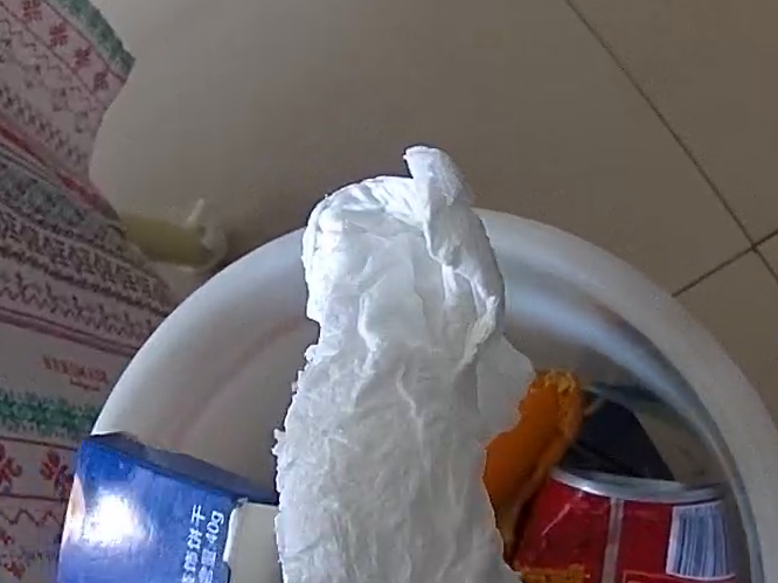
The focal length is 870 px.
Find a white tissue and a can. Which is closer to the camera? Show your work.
White tissue: pixel (389, 540), depth ≈ 10.1 cm
Can: pixel (648, 561), depth ≈ 22.5 cm
Compare the depths: 10.1 < 22.5
Closer to the camera: white tissue
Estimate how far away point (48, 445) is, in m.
0.292
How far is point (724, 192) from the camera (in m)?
0.499
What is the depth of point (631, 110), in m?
0.528
